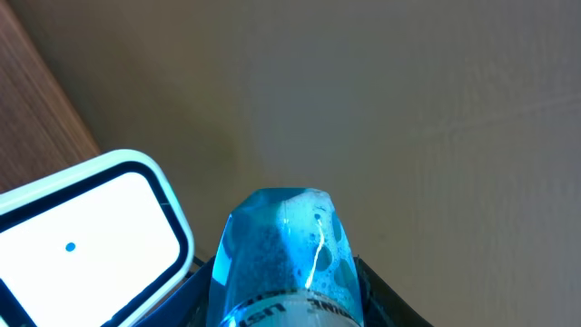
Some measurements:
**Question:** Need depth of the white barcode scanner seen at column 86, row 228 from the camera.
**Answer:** About 146 mm

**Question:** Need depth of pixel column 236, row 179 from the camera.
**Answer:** About 248 mm

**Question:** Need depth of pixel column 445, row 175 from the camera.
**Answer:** About 214 mm

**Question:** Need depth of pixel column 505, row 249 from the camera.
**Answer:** About 230 mm

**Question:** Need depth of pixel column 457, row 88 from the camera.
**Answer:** About 189 mm

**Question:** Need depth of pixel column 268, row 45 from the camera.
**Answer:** About 200 mm

